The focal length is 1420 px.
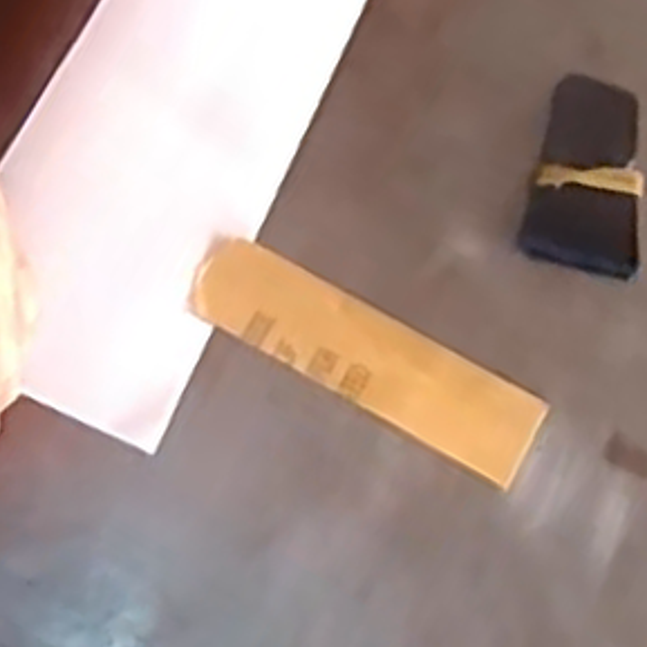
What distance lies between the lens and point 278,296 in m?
0.491

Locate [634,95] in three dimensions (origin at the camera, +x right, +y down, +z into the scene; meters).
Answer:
(0.111, -0.081, 0.504)

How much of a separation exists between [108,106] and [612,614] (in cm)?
24.5

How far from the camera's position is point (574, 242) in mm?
498

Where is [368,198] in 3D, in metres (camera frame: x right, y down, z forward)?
(0.016, -0.044, 0.498)

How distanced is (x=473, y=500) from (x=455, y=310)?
64 mm

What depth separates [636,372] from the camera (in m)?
0.496

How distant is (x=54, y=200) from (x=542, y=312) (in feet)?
0.573

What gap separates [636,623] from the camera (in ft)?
1.583

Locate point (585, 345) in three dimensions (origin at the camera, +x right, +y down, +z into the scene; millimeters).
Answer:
(90, 7, 497)

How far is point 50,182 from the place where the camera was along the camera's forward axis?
1.623 feet

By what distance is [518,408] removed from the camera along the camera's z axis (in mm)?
490

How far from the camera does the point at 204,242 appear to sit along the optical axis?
493mm

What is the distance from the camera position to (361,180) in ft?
1.635

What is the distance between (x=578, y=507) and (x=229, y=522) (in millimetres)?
117

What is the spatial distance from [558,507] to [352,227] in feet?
0.384

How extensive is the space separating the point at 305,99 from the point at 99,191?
0.266ft

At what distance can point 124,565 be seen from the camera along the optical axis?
1.560 ft
